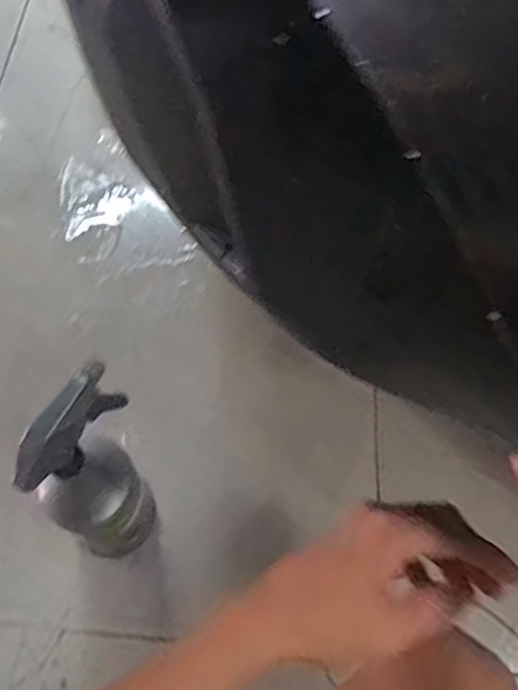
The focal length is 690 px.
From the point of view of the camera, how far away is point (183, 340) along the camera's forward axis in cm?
89.8

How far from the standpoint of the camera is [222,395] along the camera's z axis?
34.08 inches

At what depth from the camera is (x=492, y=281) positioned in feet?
1.46

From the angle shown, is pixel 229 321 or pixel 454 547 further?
pixel 229 321

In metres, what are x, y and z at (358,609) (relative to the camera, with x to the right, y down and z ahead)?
(0.046, 0.124, 0.348)

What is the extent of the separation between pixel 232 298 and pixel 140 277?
0.14 metres

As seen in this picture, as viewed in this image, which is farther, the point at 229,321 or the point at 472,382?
the point at 229,321

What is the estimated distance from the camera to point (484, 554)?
376 mm

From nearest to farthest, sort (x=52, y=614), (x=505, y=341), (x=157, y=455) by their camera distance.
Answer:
(x=505, y=341)
(x=52, y=614)
(x=157, y=455)

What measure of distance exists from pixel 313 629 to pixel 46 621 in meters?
0.52

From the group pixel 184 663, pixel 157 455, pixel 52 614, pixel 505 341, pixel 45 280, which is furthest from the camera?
pixel 45 280

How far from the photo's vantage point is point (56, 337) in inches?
35.27

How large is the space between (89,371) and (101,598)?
0.34 meters

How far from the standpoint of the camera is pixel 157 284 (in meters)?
0.94

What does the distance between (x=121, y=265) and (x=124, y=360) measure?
0.492 feet

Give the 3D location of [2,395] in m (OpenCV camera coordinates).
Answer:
(-0.327, 0.063, 0.871)

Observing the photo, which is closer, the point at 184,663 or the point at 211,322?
the point at 184,663

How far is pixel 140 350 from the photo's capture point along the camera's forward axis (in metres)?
0.90

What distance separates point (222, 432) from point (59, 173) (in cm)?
46.6

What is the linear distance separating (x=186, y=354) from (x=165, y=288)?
0.349 ft

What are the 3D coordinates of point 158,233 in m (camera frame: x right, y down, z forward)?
(-0.145, -0.161, 0.975)

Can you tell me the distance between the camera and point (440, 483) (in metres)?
0.80

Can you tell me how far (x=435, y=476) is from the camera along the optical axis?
80.5 centimetres
